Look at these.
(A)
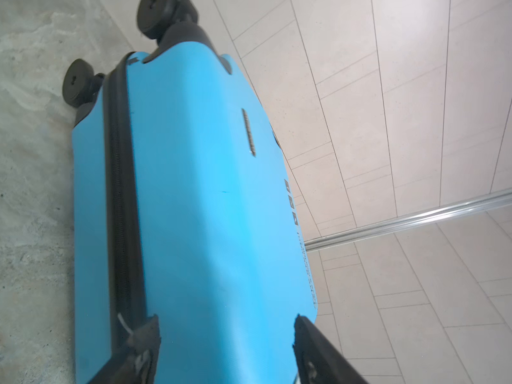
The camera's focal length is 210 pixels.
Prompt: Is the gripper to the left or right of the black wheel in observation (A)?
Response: right

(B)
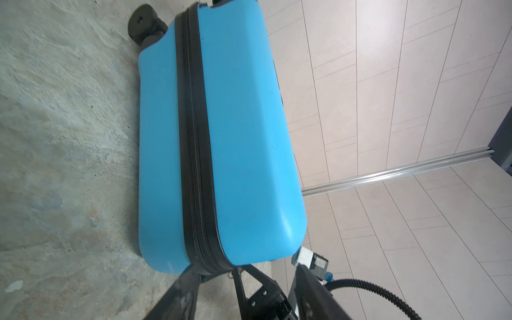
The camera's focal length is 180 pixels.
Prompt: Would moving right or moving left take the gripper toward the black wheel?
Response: left

